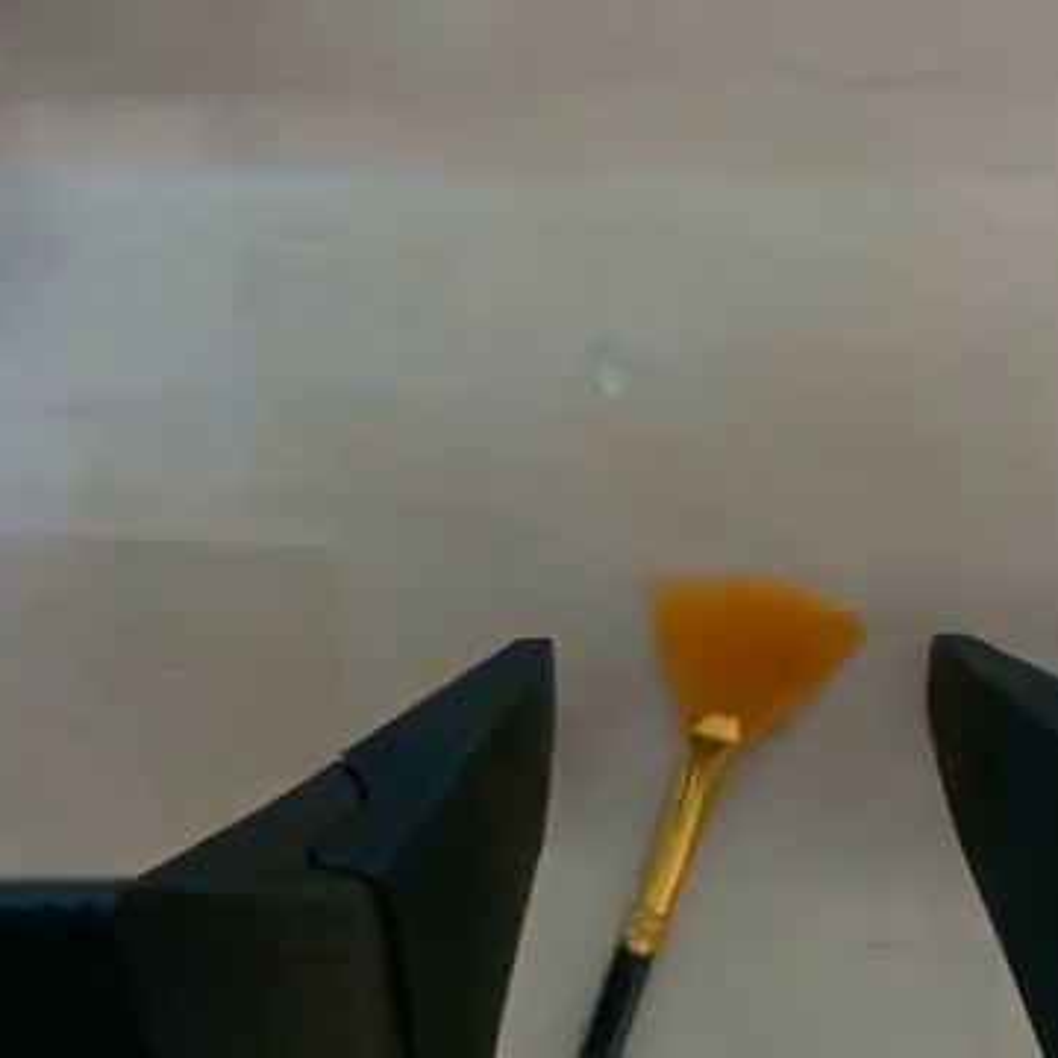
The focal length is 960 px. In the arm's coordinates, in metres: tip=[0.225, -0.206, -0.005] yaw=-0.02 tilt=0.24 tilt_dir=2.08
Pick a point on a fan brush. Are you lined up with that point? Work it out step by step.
Fan brush: pixel (709, 739)
Where the gripper would land: (766, 669)
Offset right in the image: about -0.007 m
Offset up in the image: about -0.009 m
Image right, in the arm's axes = (cos(yaw), sin(yaw)) = (cos(-0.02), sin(-0.02)) = (1.000, -0.020)
Image up, in the arm's axes = (-sin(yaw), cos(yaw)) = (0.020, 1.000)
Move = offset right * image right + offset up * image up = -0.007 * (1.000, -0.020) + (-0.009) * (0.020, 1.000) = (-0.007, -0.009) m
Goal = tip + move = (0.225, -0.206) + (-0.007, -0.009) = (0.218, -0.215) m
Length of the move = sqrt((-0.007)^2 + (-0.009)^2) = 0.011 m
Lined up (within 0.02 m)? 0.011 < 0.02, so yes
